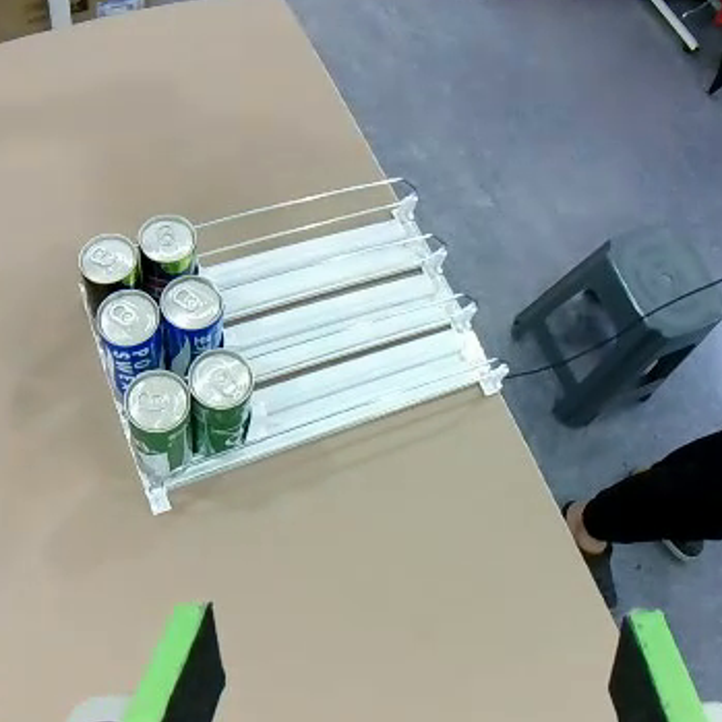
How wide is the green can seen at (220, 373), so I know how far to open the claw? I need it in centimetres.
I'd estimate 4.5 cm.
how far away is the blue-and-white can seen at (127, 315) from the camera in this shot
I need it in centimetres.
Roughly 57.0 cm.
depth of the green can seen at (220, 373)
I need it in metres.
Estimated at 0.573 m.
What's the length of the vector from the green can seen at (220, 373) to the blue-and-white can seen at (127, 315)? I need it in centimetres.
Just about 9.2 cm.
